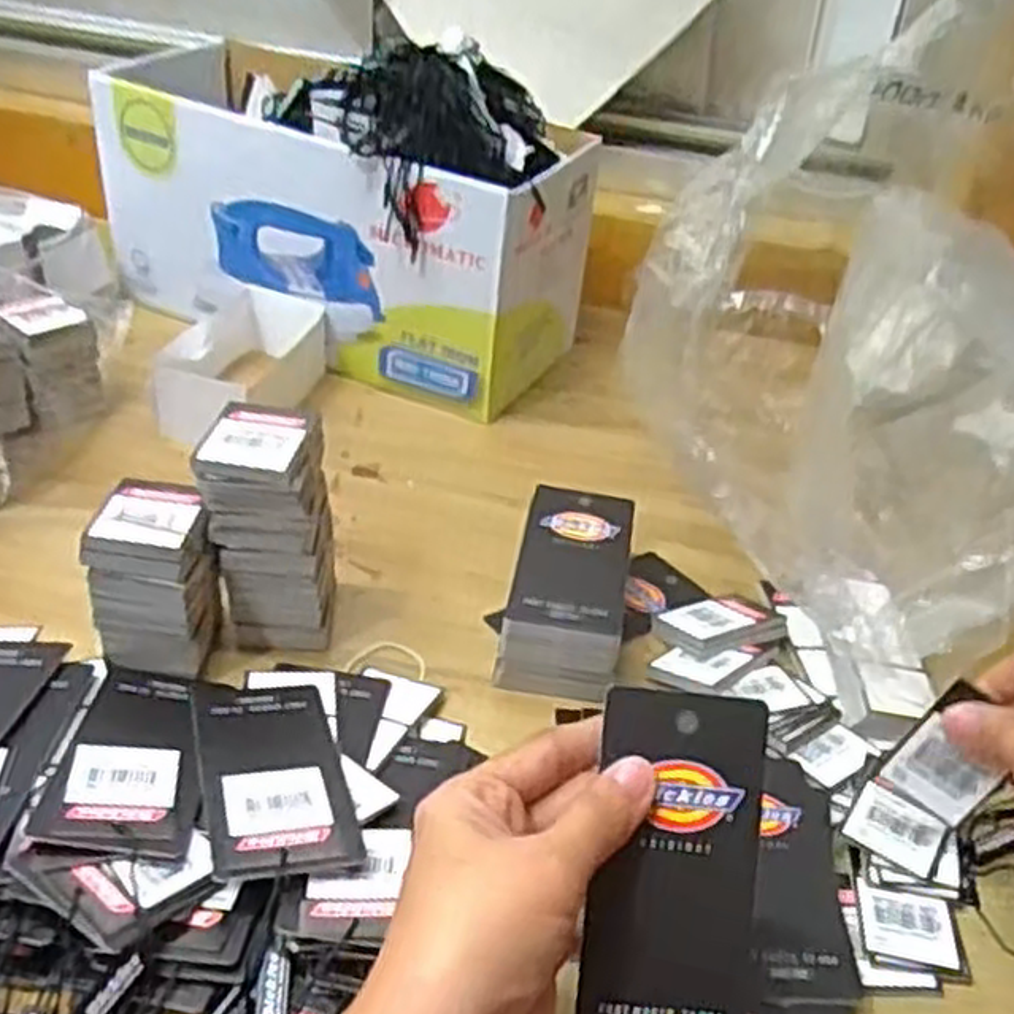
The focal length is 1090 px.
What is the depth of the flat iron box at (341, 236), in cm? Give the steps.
Edge pixels: (97, 153), (582, 294)
True span ≈ 31.0 cm
Span in the image = √((582 − 97)² + (294 − 153)²) = 505 px
Distance = focal length × true span ÷ span in the image = 1090 × 31.0 ÷ 505 = 66.9 cm
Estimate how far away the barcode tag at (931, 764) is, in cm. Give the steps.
Edge pixels: (982, 693), (892, 793)
True span ≈ 4.9 cm
Span in the image = √((982 − 892)² + (793 − 693)²) = 135 px
Distance = focal length × true span ÷ span in the image = 1090 × 4.9 ÷ 135 = 39.6 cm
